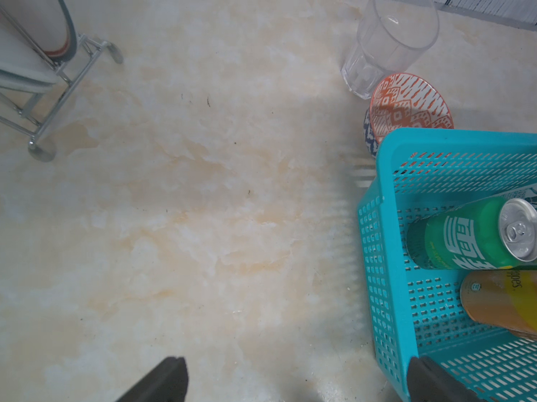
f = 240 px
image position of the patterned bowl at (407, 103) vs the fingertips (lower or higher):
higher
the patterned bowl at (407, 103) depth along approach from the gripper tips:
0.272 m
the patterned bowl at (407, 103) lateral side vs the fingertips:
right
